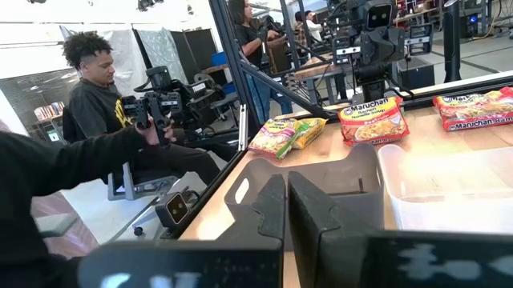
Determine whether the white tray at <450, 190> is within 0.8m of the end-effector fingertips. Yes
